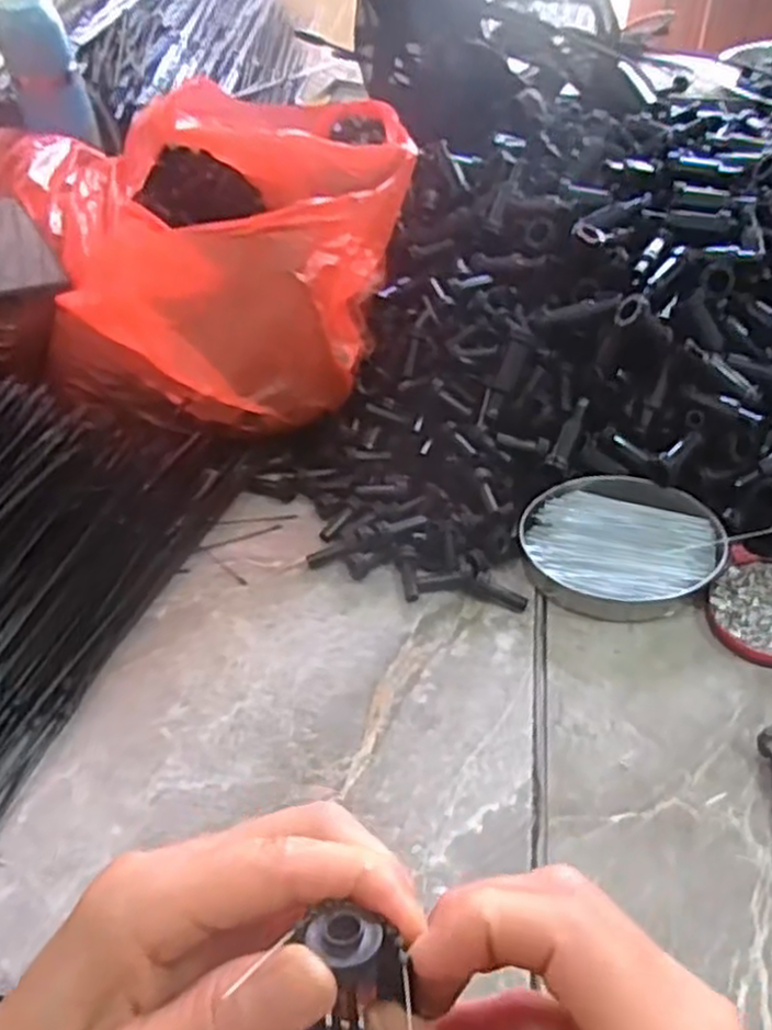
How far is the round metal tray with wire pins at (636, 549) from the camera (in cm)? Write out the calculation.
Opposite edges: (519, 549), (729, 549)
True size ≈ 14.6 cm
Size in the image = 729 - 519 = 210 px
Focal length ≈ 810 px
Distance from the camera = focal length · true size / size in the image = 810 · 14.6 / 210 = 56.3 cm
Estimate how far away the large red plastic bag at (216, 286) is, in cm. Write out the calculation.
Opposite edges: (293, 104), (206, 423)
True size ≈ 27.1 cm
Size in the image = √((293 - 206)² + (423 - 104)²) = 331 px
Distance from the camera = focal length · true size / size in the image = 810 · 27.1 / 331 = 66.3 cm
